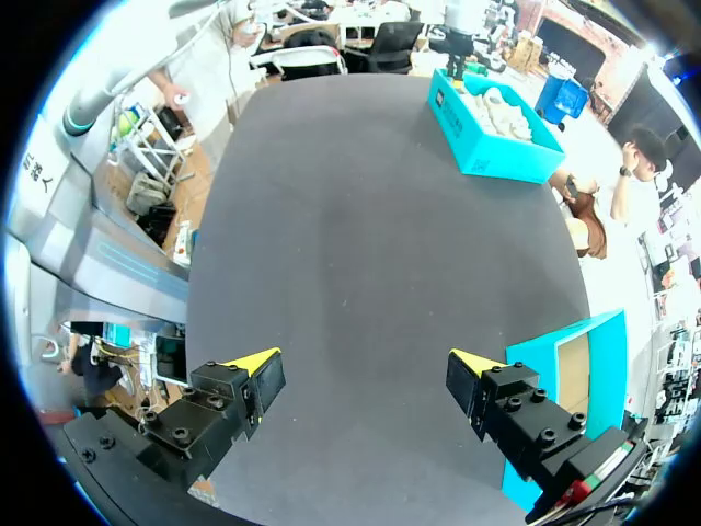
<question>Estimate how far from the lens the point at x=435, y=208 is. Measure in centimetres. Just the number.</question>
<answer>46.3</answer>
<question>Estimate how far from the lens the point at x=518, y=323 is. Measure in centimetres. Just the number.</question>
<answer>38.5</answer>
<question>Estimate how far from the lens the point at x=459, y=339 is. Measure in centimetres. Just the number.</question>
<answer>37.9</answer>
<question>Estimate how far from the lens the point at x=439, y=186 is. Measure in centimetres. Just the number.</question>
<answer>48.2</answer>
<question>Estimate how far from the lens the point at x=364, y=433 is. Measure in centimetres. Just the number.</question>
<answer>32.4</answer>
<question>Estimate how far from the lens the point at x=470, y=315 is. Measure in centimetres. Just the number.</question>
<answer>39.2</answer>
